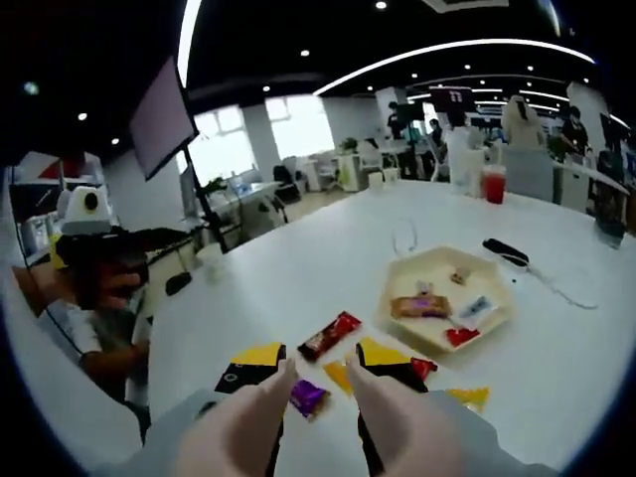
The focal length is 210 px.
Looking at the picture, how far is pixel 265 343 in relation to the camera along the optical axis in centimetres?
29.4

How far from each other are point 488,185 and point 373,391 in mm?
750

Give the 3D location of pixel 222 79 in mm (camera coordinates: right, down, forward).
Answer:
(-1796, -3014, 2556)

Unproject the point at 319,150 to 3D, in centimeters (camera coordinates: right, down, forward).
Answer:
(-6.3, -257.8, 525.3)

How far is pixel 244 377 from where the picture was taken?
68mm

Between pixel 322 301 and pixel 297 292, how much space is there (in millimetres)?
61

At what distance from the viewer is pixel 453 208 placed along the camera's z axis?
56.9cm

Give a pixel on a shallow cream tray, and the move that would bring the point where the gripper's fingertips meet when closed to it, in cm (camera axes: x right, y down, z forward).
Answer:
[497,309], offset (22.7, 3.1, 7.4)

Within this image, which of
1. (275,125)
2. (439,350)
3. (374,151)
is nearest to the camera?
(439,350)

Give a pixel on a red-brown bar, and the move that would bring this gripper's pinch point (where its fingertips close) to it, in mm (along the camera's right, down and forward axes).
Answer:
[328,336], offset (-2, 68, 140)

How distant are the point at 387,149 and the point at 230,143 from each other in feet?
11.083

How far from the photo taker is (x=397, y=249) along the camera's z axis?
1.447 ft

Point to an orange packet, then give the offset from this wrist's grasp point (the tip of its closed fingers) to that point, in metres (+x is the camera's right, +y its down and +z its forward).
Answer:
(337,376), offset (0.007, 0.096, 0.084)

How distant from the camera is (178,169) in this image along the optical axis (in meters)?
3.265

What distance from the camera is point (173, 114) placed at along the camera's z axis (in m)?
0.472

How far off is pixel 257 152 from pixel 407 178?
3.383 m

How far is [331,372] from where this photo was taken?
0.220m

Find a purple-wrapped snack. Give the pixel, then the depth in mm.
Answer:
(308,397), 190 mm

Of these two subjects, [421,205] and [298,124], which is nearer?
[421,205]

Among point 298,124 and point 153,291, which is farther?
point 298,124

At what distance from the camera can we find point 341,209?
2.570ft
